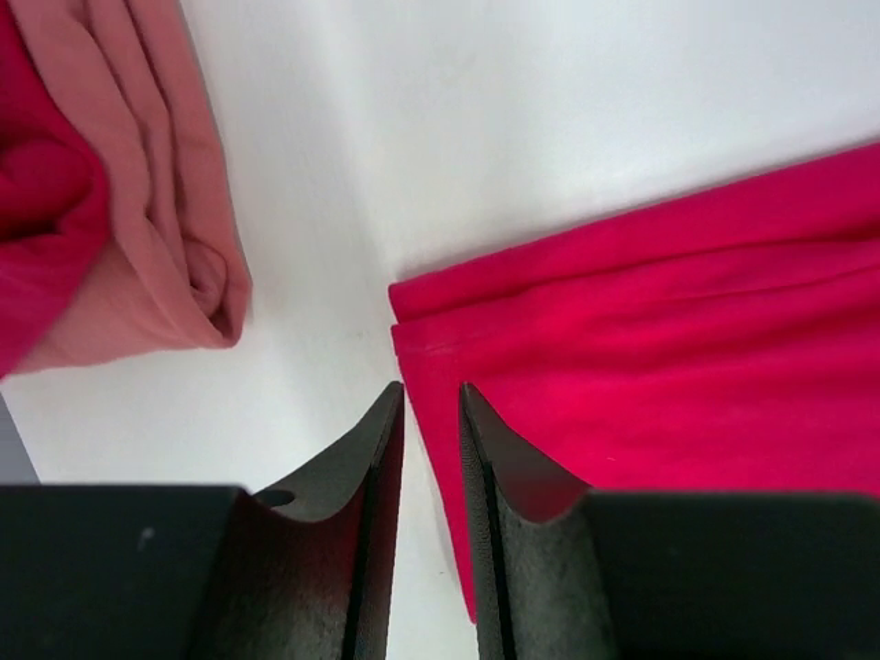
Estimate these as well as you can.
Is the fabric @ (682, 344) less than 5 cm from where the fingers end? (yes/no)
no
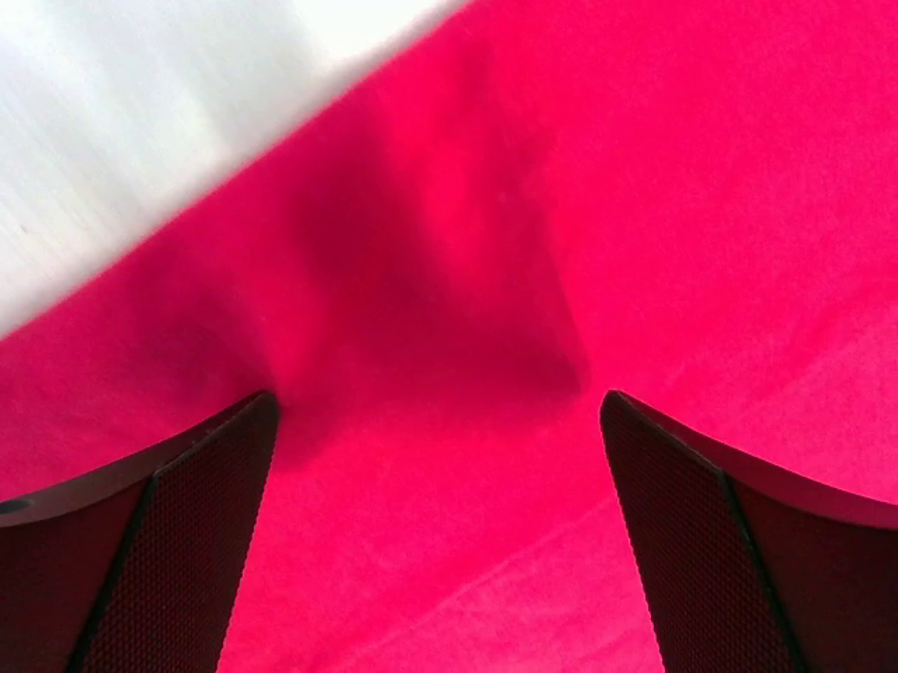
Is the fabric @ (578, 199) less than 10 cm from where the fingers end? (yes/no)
yes
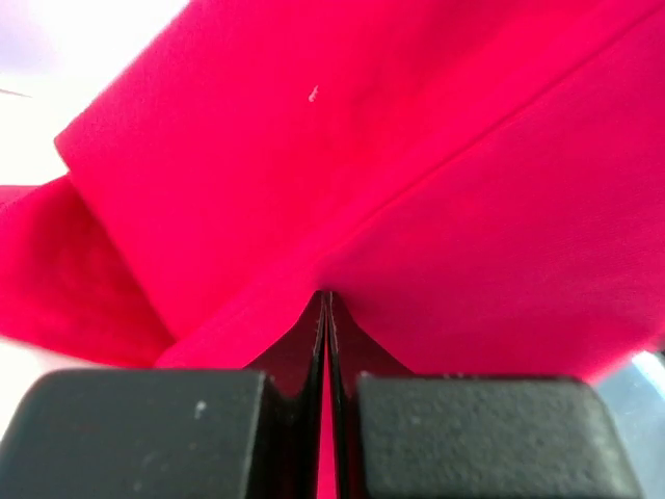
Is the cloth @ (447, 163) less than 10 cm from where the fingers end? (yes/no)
yes
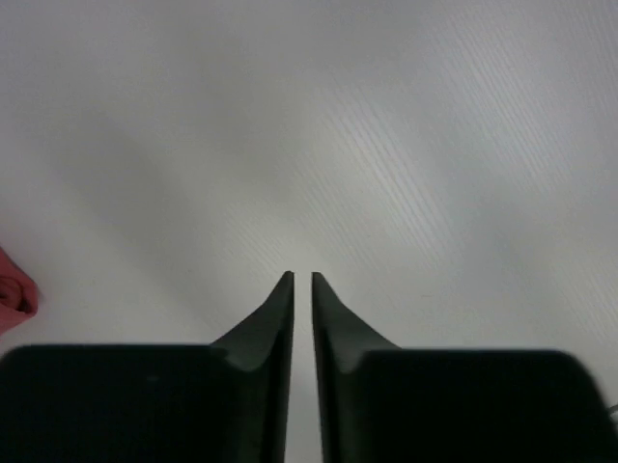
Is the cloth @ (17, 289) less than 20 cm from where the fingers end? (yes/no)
no
